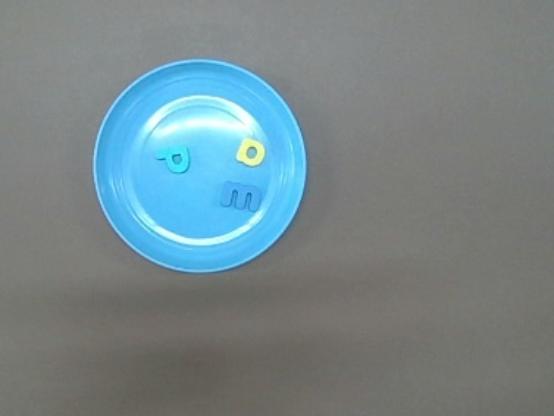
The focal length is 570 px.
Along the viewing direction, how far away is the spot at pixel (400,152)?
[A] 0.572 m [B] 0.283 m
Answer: A
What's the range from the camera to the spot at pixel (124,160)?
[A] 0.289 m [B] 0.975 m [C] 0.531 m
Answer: C
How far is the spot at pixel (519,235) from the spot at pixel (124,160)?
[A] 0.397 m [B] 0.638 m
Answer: A
